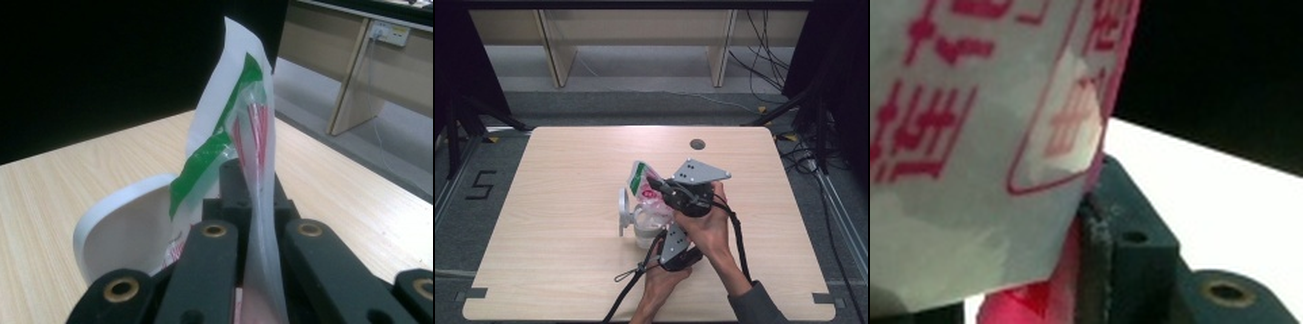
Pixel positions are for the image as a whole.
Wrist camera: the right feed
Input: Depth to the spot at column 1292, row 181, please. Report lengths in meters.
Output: 0.333 meters
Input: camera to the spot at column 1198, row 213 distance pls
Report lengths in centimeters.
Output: 28.9 centimeters
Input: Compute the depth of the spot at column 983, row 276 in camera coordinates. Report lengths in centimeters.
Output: 7.3 centimeters
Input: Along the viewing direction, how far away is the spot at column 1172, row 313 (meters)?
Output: 0.078 meters
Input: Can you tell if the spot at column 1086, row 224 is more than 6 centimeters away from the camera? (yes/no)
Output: yes
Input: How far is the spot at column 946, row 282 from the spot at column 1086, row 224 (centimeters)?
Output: 2.1 centimeters
